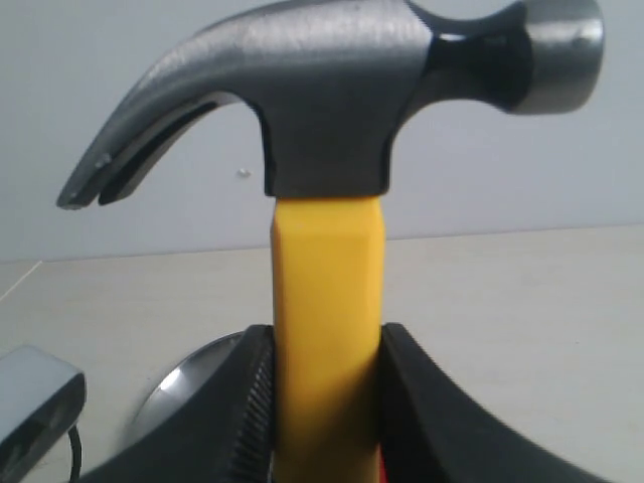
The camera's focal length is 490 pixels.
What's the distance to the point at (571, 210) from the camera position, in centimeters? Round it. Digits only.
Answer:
55
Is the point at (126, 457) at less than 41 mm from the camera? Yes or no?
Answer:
no
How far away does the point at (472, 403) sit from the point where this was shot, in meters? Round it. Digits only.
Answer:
0.08
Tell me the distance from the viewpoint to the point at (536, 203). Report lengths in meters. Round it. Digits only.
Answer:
0.56
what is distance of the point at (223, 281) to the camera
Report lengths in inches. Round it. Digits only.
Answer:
29
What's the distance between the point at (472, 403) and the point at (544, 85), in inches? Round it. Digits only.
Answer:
2
